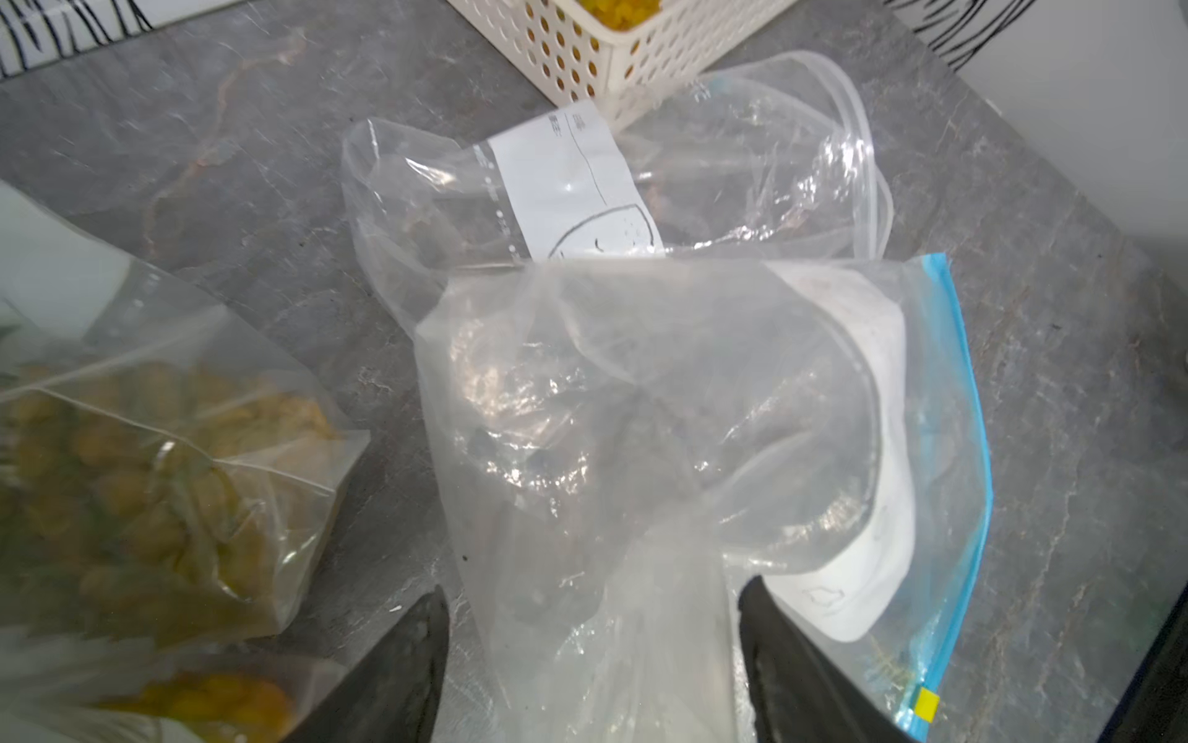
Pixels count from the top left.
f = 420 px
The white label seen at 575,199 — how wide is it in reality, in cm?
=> 7.2cm.
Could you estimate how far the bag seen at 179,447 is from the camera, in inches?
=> 5.3in.
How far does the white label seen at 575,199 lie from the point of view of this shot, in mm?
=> 235mm.
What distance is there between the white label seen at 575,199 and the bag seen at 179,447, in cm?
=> 19.7cm.
